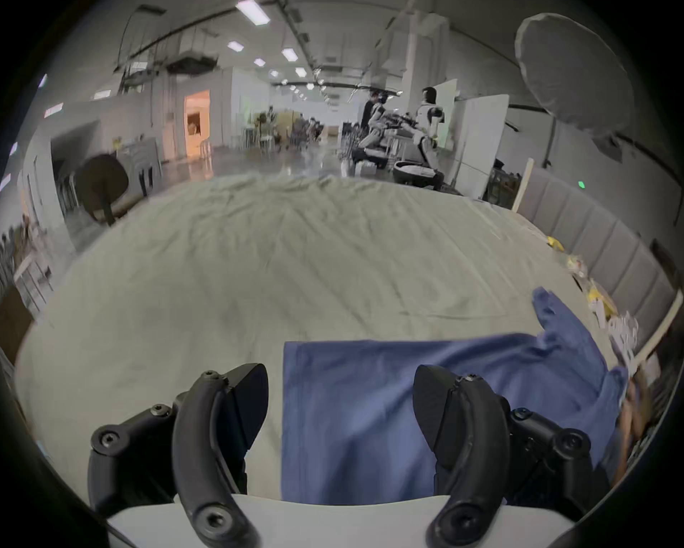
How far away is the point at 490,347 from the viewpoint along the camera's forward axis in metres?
0.218

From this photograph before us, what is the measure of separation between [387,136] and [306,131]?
3082 mm

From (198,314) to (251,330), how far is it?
80 mm

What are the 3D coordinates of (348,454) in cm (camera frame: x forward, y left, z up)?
(12.3, -0.6, -14.6)

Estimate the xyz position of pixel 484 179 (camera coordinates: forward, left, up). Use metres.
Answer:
(2.193, -1.969, 1.304)

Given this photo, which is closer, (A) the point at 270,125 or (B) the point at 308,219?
(B) the point at 308,219

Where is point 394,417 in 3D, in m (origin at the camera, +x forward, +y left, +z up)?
(0.150, -0.047, -0.128)

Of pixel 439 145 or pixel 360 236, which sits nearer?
pixel 360 236

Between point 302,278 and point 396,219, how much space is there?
32.0 centimetres

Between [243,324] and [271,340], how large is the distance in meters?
0.042

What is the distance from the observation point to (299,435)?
0.132 m

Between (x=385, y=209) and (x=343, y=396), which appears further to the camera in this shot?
(x=385, y=209)

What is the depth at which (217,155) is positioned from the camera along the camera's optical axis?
4458 millimetres

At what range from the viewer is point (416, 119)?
6.751 ft

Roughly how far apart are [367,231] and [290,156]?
482.9 centimetres

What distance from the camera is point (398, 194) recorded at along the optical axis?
0.690m

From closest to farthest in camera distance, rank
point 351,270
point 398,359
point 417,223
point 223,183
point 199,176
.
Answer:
1. point 398,359
2. point 351,270
3. point 417,223
4. point 223,183
5. point 199,176

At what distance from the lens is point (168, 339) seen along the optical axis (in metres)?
0.179

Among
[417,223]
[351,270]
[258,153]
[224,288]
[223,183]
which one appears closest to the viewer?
[224,288]

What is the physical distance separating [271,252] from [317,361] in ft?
0.695

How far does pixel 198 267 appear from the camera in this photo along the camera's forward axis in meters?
0.282

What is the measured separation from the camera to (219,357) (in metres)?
0.179

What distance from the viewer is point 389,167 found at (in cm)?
343.4
